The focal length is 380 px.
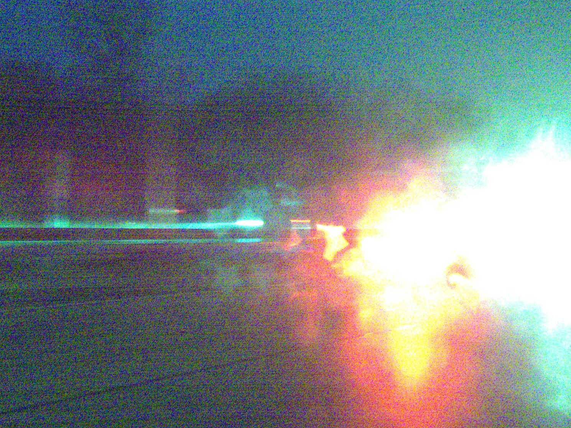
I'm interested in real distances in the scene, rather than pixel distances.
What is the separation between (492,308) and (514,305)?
1.65ft

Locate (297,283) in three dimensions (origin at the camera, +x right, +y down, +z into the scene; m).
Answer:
(0.26, 1.43, 8.09)

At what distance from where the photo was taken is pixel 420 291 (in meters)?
8.32

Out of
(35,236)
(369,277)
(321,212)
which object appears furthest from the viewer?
(321,212)

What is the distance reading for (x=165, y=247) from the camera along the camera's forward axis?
8664mm

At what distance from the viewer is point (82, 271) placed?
7508mm

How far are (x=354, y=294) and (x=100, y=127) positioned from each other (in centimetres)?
2688

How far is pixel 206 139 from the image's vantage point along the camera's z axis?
3120cm

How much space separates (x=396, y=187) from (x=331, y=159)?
1022 inches

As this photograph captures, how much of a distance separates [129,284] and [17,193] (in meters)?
18.7

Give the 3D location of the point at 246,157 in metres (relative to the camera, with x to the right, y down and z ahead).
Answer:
(-3.32, -4.61, 31.90)

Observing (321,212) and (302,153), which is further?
(302,153)

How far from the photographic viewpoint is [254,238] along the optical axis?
12.0 metres

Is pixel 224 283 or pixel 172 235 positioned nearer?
pixel 224 283

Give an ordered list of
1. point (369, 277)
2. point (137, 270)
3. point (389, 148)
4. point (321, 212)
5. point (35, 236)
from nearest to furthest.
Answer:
1. point (369, 277)
2. point (137, 270)
3. point (35, 236)
4. point (389, 148)
5. point (321, 212)

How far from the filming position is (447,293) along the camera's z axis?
26.1 ft

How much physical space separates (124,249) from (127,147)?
24.8 meters

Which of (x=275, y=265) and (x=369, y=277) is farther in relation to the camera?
(x=275, y=265)

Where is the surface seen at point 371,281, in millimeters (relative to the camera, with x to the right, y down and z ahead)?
(1682, 1277, 7531)

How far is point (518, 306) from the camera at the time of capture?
278 inches

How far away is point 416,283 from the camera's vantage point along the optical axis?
809 centimetres

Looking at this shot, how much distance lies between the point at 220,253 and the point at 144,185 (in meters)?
20.4

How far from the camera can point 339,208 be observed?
3645 centimetres
